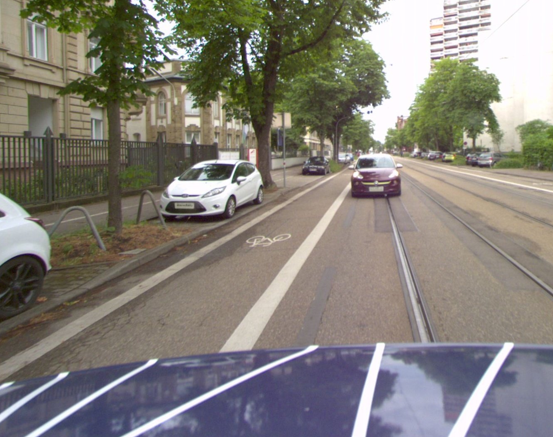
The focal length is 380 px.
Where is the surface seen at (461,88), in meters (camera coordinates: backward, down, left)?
(-36.57, -13.94, -20.00)

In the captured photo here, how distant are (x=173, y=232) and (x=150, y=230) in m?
0.63

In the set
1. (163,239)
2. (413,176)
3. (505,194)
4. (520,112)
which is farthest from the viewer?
(520,112)

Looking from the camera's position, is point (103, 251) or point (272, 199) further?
point (272, 199)

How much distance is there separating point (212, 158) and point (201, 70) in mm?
6777

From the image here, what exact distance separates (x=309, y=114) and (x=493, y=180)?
16840mm

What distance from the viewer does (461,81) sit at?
119ft

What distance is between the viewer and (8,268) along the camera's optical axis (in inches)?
191

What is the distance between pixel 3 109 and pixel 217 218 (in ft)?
41.8

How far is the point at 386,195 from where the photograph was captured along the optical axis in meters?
12.2

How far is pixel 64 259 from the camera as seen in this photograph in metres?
6.78

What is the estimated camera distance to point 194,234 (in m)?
9.14

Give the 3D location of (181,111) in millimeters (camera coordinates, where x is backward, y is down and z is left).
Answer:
(-34572, -9221, 7638)

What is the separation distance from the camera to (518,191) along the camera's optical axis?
12926 mm

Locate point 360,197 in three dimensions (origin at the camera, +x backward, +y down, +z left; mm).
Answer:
(-12131, -625, -2759)

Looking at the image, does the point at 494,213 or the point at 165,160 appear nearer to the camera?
the point at 494,213

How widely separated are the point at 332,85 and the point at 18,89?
1880 cm

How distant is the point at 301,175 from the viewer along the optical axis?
28.7 m

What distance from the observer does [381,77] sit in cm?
3648

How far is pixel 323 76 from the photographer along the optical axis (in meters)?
30.1

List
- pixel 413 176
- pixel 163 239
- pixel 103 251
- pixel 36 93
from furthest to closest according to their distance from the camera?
pixel 413 176
pixel 36 93
pixel 163 239
pixel 103 251

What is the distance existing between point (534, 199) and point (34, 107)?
71.9 ft
